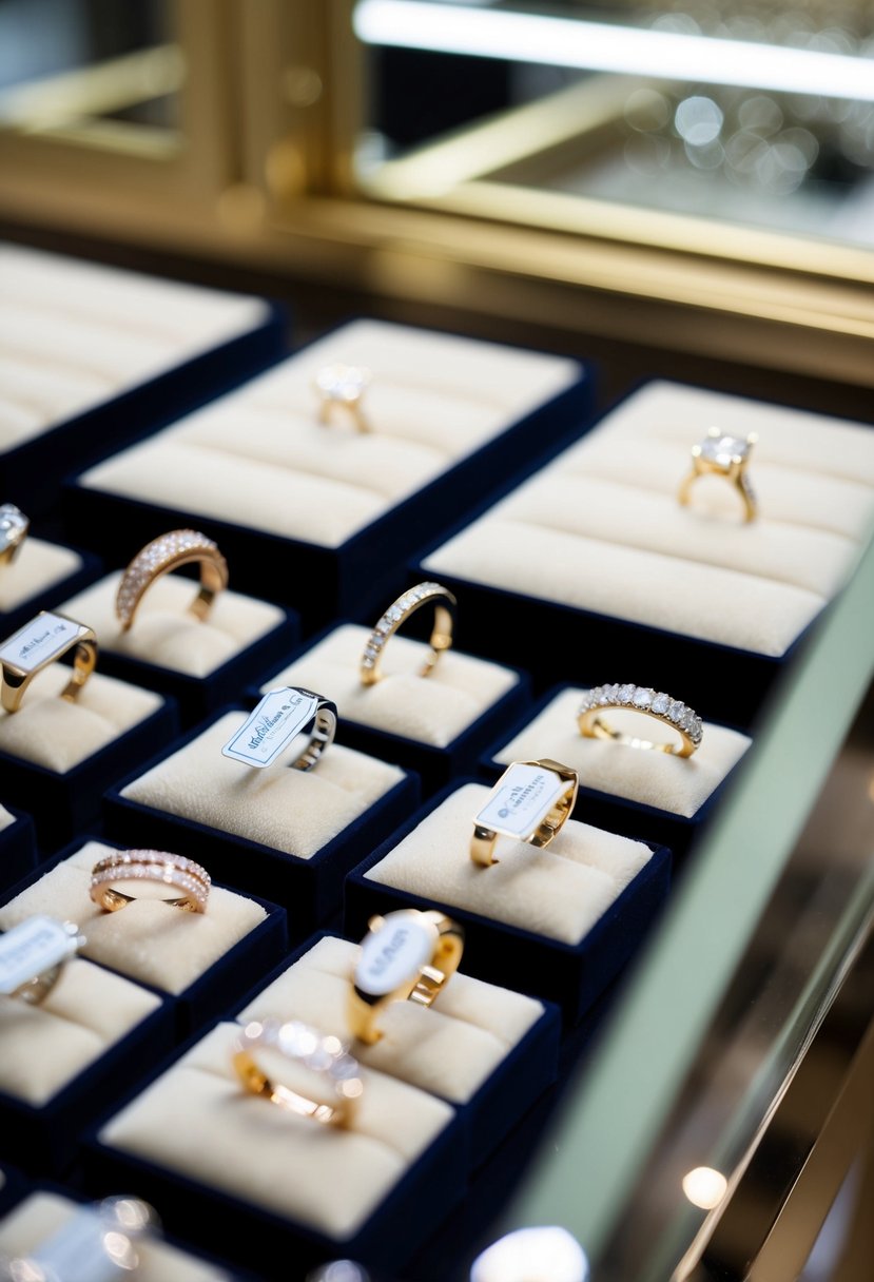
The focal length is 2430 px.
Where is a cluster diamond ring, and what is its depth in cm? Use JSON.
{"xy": [308, 1057], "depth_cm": 32.9}
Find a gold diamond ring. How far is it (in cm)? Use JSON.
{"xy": [168, 562], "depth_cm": 44.3}
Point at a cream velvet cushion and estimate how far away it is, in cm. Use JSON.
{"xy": [336, 459], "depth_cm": 49.9}
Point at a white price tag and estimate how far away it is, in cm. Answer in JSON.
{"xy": [272, 725], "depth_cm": 40.1}
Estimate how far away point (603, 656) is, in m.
0.45
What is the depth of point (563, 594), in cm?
45.2
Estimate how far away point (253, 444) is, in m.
0.51
